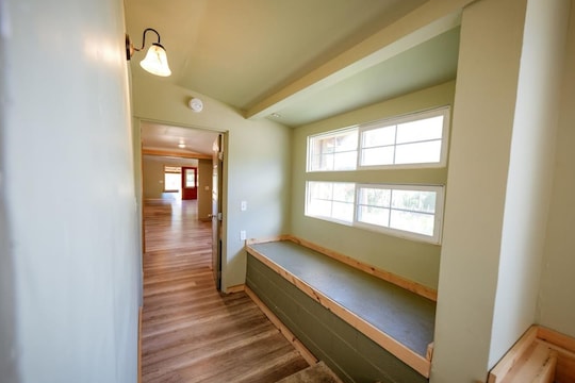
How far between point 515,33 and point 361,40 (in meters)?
0.69

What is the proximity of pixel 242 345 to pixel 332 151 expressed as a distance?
2.11 meters

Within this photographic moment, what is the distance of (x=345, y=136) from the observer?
2.47 meters

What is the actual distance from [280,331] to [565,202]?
2129 millimetres

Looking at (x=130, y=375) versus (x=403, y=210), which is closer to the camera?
(x=130, y=375)

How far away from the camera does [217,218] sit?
2774 millimetres

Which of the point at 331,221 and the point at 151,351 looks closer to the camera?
the point at 151,351

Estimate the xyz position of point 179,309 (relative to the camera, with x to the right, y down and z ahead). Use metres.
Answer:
(-1.16, 1.26, 2.36)

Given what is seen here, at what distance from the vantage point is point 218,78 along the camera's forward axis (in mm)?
2010

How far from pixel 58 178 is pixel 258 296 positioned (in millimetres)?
2624

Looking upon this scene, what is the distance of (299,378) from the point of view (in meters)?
1.55

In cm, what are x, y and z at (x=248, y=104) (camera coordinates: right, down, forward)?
(-44, -96, 250)

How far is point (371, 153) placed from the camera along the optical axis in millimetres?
2193

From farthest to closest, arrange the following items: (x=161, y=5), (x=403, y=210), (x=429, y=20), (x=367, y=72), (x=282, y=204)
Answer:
(x=282, y=204) > (x=403, y=210) > (x=367, y=72) > (x=161, y=5) > (x=429, y=20)

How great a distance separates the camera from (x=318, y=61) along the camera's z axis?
159 cm

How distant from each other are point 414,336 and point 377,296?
432 millimetres

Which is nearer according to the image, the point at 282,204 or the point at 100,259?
the point at 100,259

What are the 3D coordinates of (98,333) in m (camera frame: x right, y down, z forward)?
(-0.37, 0.27, 0.42)

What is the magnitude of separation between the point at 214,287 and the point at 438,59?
309cm

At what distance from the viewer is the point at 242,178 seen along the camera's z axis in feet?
8.69

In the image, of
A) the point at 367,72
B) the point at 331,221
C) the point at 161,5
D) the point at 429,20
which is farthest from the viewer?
the point at 331,221

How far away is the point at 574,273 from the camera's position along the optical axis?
3.62ft

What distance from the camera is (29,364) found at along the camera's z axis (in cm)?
20
